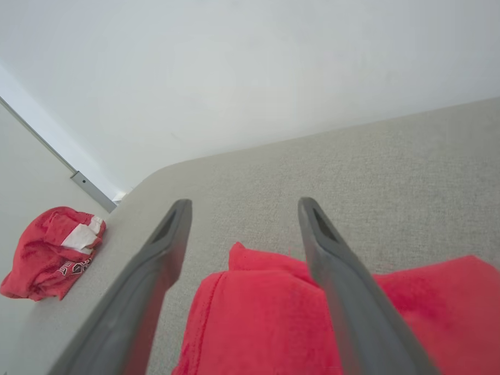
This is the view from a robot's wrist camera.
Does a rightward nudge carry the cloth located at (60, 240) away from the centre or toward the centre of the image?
Toward the centre.
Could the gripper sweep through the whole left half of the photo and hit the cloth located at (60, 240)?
Yes.
